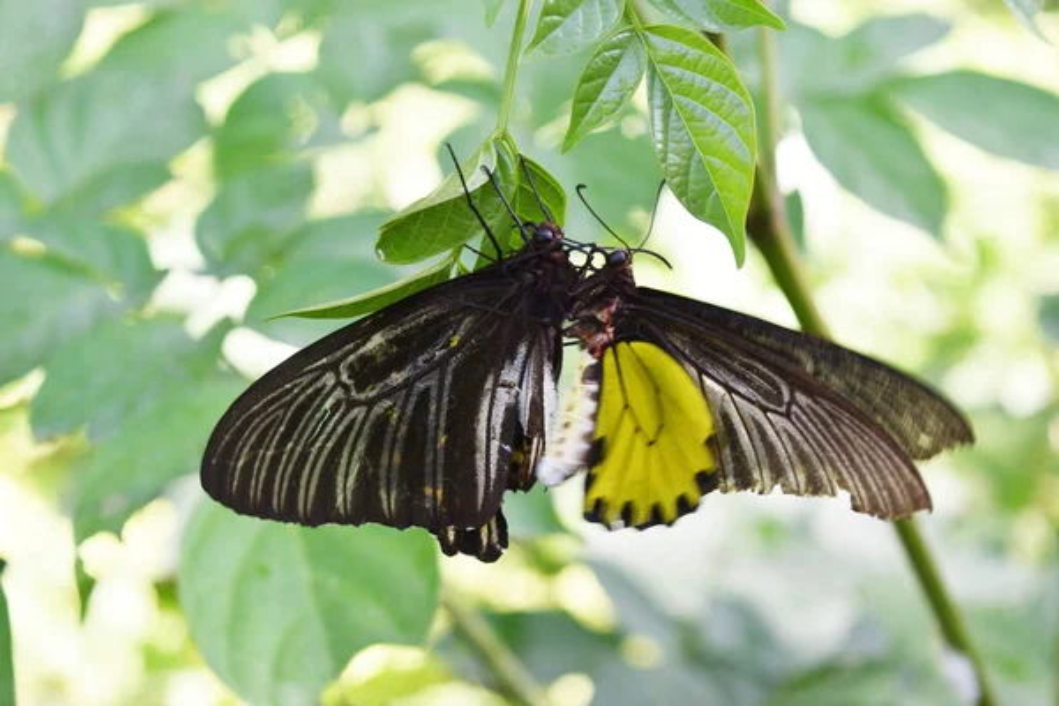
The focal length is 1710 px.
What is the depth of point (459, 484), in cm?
35.3
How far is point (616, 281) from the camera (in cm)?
37.2
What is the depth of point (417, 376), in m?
0.358
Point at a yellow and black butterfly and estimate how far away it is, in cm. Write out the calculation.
Position in the image: (731, 412)
Edges: (579, 383), (971, 440)
Apparent span = √((971 - 579)² + (440 - 383)²) = 396 px
Actual span ≈ 8.6 cm
Depth = focal length × actual span / apparent span = 1710 × 8.6 / 396 = 37.1 cm
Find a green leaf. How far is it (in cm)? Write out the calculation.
Position in the image: (701, 129)
Edges: (673, 27), (740, 263)
Apparent span = √((740 - 673)² + (263 - 27)²) = 245 px
Actual span ≈ 4.3 cm
Depth = focal length × actual span / apparent span = 1710 × 4.3 / 245 = 30.0 cm
